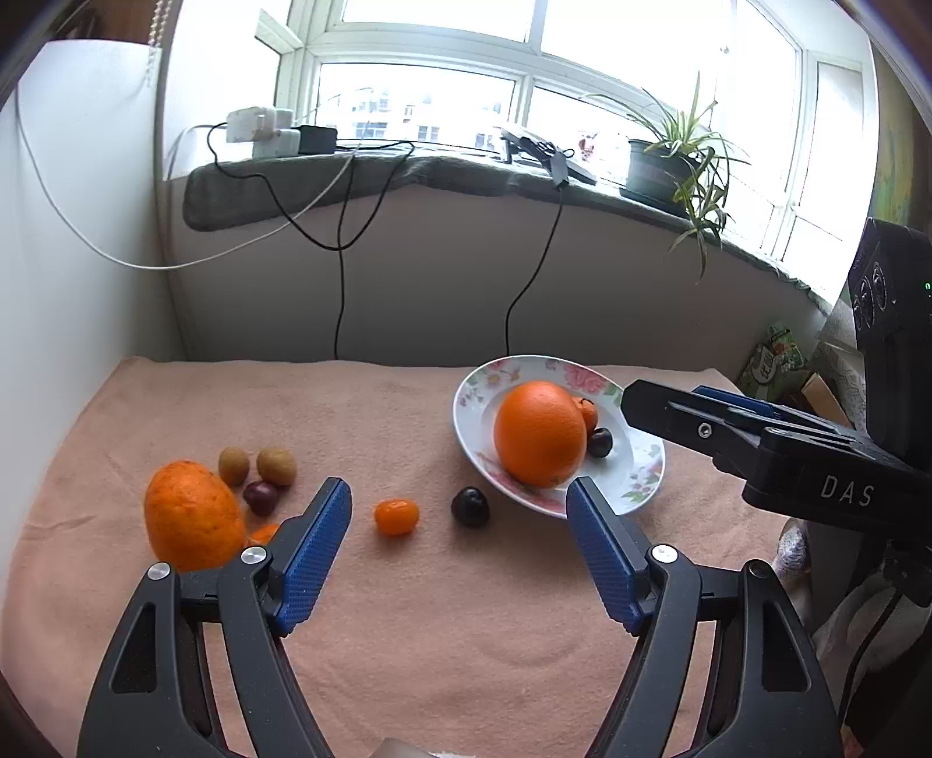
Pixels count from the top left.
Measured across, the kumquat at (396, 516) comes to 2.7 centimeters.
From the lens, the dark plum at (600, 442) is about 27.2 centimeters away.
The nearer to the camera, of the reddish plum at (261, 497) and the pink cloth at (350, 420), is the reddish plum.
